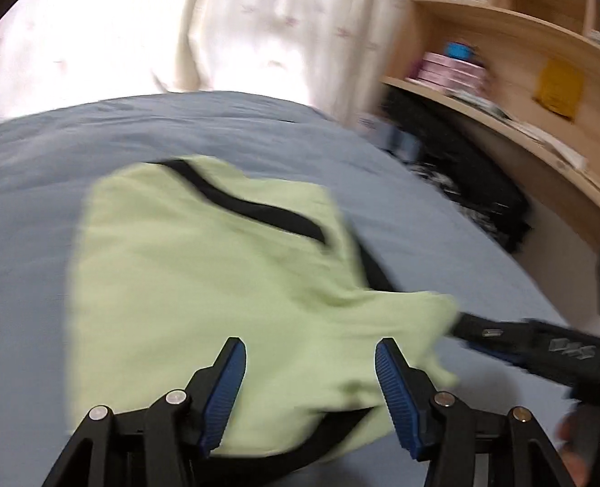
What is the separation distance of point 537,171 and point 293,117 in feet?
3.034

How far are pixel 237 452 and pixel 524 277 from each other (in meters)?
0.566

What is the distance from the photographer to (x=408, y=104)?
93.8 cm

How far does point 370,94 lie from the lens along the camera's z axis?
3.897 feet

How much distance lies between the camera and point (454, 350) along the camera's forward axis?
0.240m

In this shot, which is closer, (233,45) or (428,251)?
(428,251)

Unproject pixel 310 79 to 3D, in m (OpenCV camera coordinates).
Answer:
(0.040, -0.722, 1.078)

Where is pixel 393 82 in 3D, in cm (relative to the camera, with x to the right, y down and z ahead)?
(38.0, -68.8, 98.8)

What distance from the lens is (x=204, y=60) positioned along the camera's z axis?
2.849 feet

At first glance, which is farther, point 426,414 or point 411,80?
point 411,80

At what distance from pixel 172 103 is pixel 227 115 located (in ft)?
0.754

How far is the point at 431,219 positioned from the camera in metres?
0.476

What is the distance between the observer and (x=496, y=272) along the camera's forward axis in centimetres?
39.4

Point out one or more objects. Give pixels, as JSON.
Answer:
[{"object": "blue-grey bed", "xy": [18, 220]}]

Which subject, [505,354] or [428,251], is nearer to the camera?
[505,354]

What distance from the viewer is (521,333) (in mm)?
110

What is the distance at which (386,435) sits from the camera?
0.161 m

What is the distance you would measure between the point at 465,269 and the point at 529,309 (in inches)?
5.55
